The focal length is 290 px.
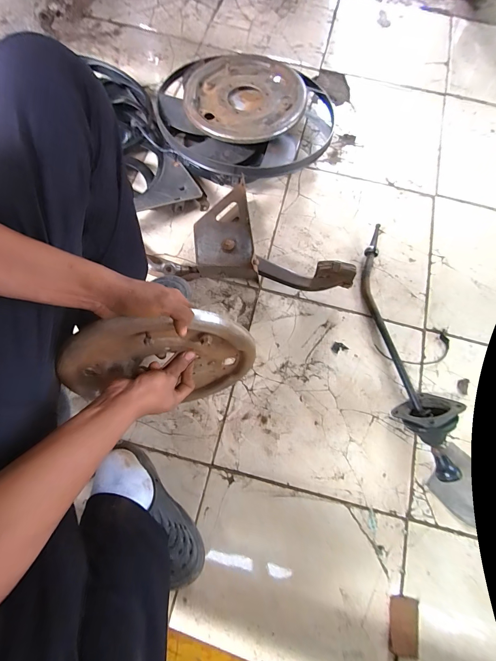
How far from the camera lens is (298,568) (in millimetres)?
542

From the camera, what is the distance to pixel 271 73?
73.8 centimetres

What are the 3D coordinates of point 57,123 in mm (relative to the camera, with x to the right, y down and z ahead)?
(-205, -223, 318)

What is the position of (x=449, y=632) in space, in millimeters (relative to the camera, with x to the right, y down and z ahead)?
(348, 523, 509)

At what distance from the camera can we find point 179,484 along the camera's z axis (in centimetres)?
58.1

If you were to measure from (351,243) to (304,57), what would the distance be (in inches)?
26.06

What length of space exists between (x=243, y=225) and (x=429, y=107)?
69.0 centimetres

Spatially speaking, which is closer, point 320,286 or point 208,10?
point 320,286

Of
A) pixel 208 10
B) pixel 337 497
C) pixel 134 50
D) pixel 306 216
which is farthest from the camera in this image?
pixel 208 10

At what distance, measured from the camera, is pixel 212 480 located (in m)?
0.58

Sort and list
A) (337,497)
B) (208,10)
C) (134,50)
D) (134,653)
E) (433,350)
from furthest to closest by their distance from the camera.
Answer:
(208,10), (134,50), (433,350), (337,497), (134,653)

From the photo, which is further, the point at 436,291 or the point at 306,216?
the point at 306,216

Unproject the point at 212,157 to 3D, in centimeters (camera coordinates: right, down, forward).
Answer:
(-8.3, -40.6, 69.2)

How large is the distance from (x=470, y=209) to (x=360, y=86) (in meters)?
0.49

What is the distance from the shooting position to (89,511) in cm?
40.5

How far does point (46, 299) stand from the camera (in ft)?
1.10

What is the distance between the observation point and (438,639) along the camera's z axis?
0.51 meters

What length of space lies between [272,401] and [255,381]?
5.7cm

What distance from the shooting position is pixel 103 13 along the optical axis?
3.008 feet

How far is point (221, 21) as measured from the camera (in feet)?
3.13

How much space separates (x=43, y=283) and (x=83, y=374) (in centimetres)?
17.2

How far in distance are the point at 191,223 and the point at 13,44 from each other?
1.503 ft

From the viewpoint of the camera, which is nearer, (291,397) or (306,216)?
(291,397)
